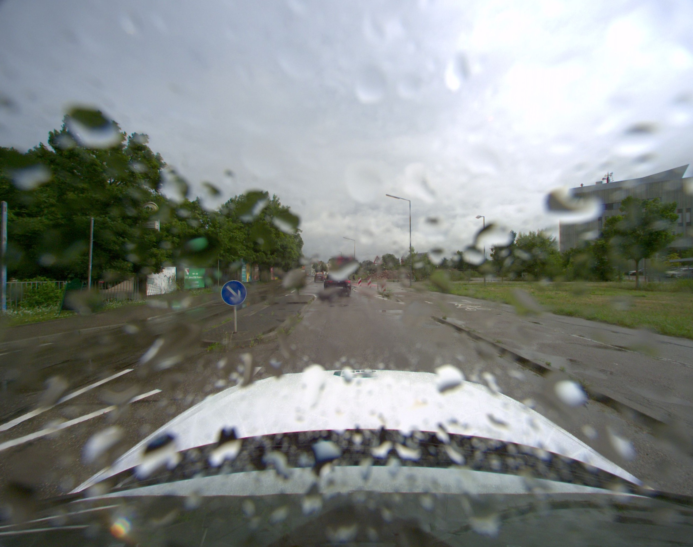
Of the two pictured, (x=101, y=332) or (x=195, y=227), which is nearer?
(x=101, y=332)

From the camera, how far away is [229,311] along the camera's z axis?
20.5 ft

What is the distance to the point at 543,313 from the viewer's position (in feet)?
26.8

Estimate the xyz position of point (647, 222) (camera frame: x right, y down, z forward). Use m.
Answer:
(21.39, -3.50, 18.73)

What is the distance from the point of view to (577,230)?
73.5 m

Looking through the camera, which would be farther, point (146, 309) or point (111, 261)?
point (111, 261)

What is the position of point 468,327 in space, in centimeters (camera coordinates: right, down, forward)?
(295, 139, 655)

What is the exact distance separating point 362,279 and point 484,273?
65.3 meters

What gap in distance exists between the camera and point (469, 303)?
11.2 m

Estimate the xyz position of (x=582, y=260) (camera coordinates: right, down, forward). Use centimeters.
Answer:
(3479, -172, 3901)

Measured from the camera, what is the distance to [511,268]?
45638 millimetres

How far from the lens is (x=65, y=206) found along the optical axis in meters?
11.9

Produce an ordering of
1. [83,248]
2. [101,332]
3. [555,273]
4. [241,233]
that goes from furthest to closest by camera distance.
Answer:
[555,273] > [241,233] > [83,248] > [101,332]

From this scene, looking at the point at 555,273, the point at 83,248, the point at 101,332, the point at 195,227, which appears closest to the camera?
the point at 101,332

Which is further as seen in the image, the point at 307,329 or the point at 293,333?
the point at 307,329

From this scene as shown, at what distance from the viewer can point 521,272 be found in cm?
4389

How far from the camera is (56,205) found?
11.5 m

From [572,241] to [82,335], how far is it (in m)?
97.8

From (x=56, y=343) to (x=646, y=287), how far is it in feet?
100

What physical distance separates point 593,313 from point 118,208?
18.8m

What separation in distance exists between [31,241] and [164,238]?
503 cm

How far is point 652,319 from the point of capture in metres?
6.43

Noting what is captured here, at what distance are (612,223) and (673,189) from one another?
246 feet
